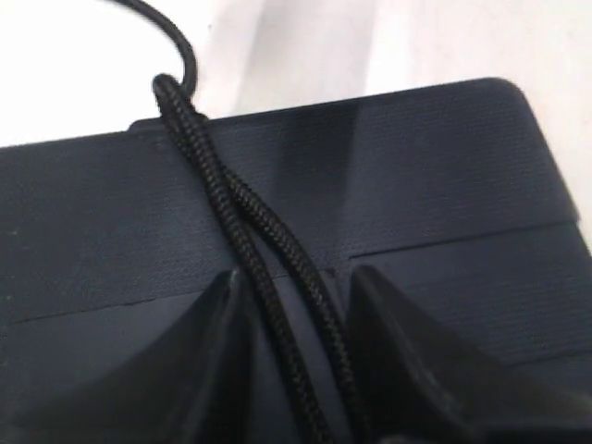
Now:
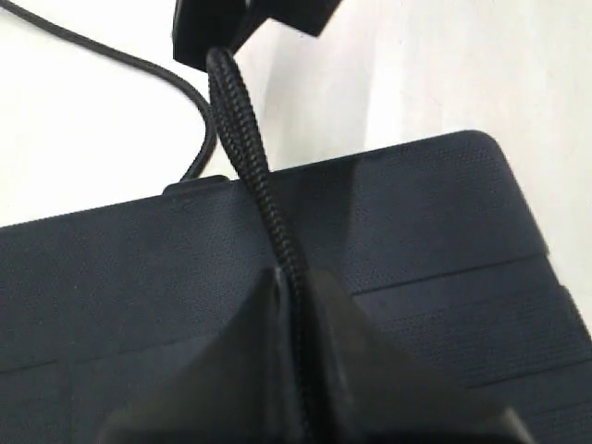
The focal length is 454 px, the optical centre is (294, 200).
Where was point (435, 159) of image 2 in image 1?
[450, 108]
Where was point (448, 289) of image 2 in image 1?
[460, 255]
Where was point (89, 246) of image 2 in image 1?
[35, 185]
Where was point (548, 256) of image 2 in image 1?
[578, 223]
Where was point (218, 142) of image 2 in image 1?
[197, 87]
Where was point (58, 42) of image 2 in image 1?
out of view
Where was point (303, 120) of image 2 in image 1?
[295, 68]
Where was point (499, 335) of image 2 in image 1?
[516, 309]
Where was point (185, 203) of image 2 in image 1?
[155, 142]
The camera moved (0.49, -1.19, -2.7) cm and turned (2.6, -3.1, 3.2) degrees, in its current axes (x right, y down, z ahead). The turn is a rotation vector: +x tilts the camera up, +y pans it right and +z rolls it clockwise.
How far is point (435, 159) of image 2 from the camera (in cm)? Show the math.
In image 1: (450, 108)
Lens distortion: small
Without the rotation = (450, 108) rotated by (-2.6, 3.1, -3.2) degrees = (472, 118)
Parallax in y = 118 − 159 = -41 px
Pixels from centre = 118 − 200 = -82 px
Depth = (focal length × move down − pixels from centre × move ahead) ÷ parallax = (454 × (-1.19) − (-82) × (-2.7)) ÷ (-41) = (-540.26 − 221.4) ÷ (-41) = -761.66 ÷ (-41) = 18.6 cm
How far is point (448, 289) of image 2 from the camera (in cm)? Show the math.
In image 1: (460, 255)
Lens distortion: small
Without the rotation = (460, 255) rotated by (-2.6, 3.1, -3.2) degrees = (493, 267)
Parallax in x = 493 − 448 = 45 px
Pixels from centre = 493 − 294 = 199 px
Depth = (focal length × move right − pixels from centre × move ahead) ÷ parallax = (454 × 0.49 − 199 × (-2.7)) ÷ 45 = (222.46 − (-537.3)) ÷ 45 = 759.76 ÷ 45 = 16.9 cm
